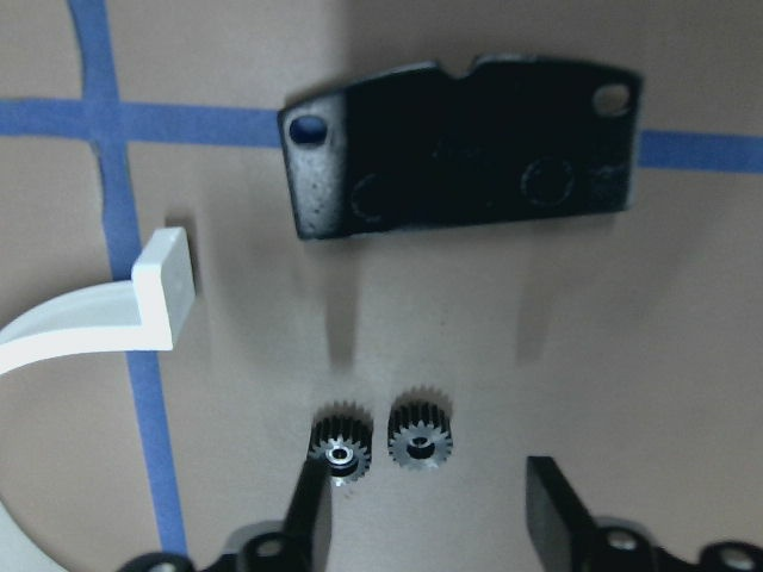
The real width of the gears at column 420, row 434 is roughly 2.1 cm.
The real width of the black block at column 464, row 149 is roughly 3.7 cm.
When the black block at column 464, row 149 and the gears at column 420, row 434 are compared by camera distance, the farther is the gears.
